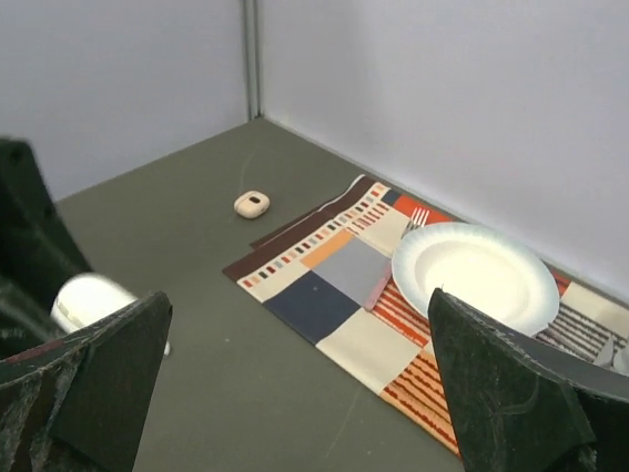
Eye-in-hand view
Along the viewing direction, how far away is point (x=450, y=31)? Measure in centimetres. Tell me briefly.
The camera is 61.9 cm from point (x=450, y=31).
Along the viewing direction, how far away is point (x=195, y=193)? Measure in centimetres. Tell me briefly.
The camera is 72.7 cm from point (x=195, y=193).
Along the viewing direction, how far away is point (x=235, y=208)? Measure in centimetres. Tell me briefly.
The camera is 68.4 cm from point (x=235, y=208).
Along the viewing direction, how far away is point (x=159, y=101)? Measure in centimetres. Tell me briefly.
The camera is 80.1 cm from point (x=159, y=101).
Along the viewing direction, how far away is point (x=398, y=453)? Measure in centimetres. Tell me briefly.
The camera is 42.2 cm from point (x=398, y=453).
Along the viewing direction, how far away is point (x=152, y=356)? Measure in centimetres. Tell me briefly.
The camera is 13.0 cm from point (x=152, y=356).
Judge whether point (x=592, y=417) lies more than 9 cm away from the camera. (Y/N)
N
